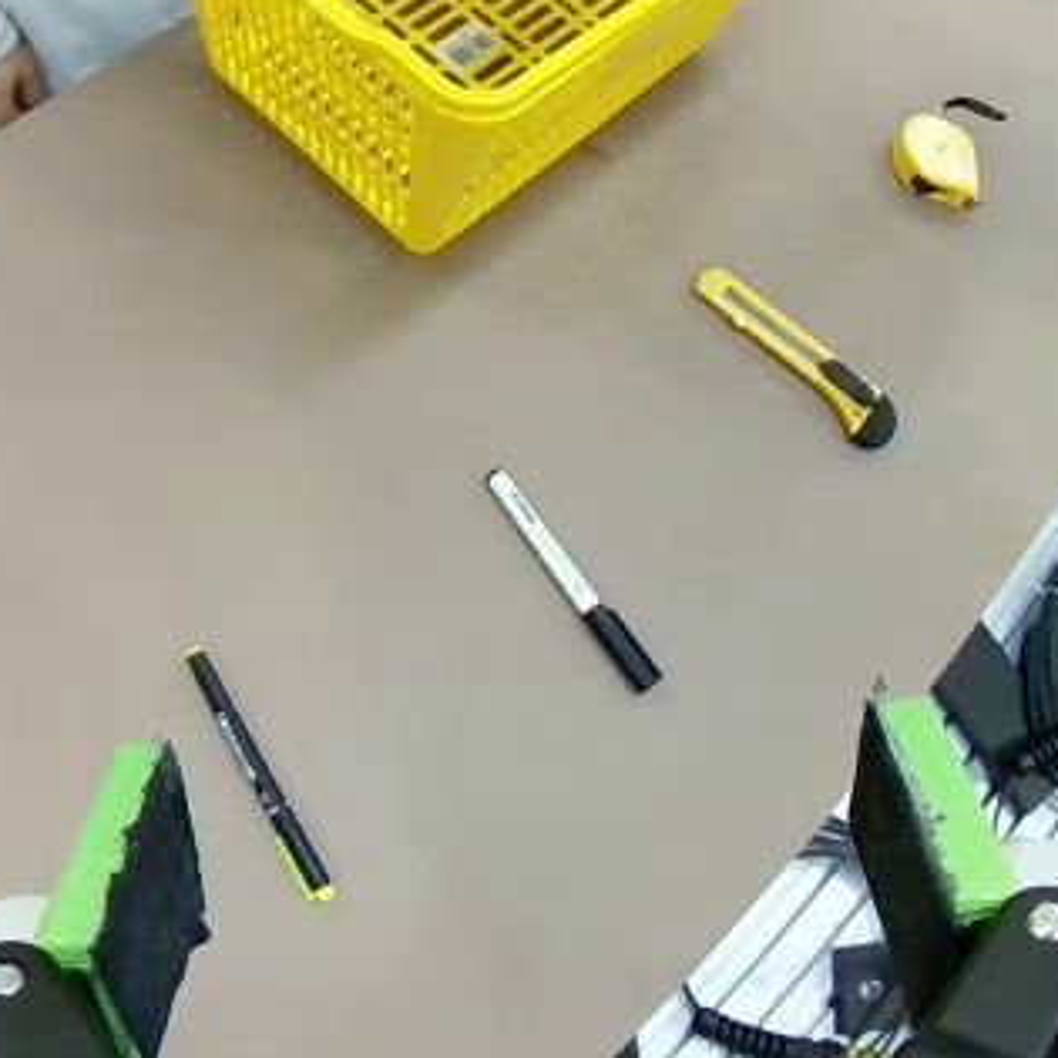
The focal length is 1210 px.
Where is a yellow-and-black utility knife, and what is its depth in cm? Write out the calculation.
Pixel: (864, 411)
Endpoints: (712, 269), (889, 438)
Span in the image = sqrt((889 - 712)**2 + (438 - 269)**2) = 245 px
True span ~ 14.6 cm
Depth = focal length * true span / span in the image = 1210 * 14.6 / 245 = 72.1 cm
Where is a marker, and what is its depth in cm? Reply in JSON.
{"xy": [606, 623], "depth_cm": 60.6}
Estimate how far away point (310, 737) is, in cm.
56.9
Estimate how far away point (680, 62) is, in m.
0.737
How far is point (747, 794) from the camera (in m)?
0.592
